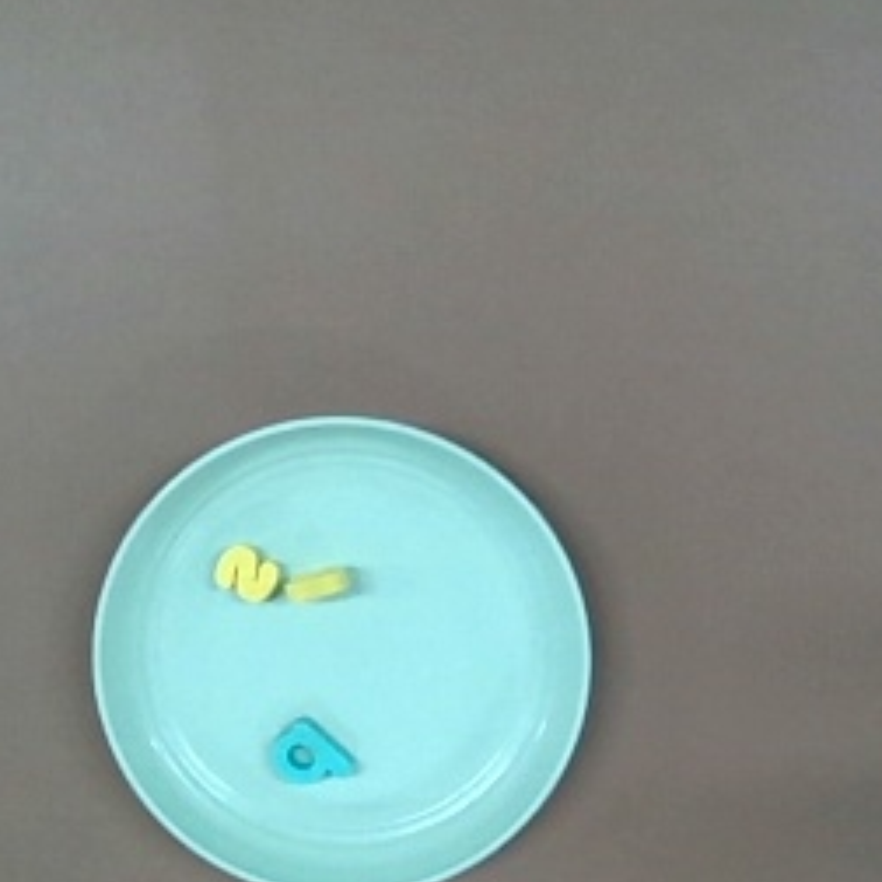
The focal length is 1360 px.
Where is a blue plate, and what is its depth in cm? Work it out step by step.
Location: (446, 670)
Endpoints: (96, 658), (589, 658)
Size in pixels = 589 - 96 = 493 px
Actual size ≈ 19.7 cm
Distance from the camera = focal length × actual size / size in pixels = 1360 × 19.7 / 493 = 54.3 cm
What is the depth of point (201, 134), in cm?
52.8
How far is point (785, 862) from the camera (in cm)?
58.6
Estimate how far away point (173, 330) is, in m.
0.542
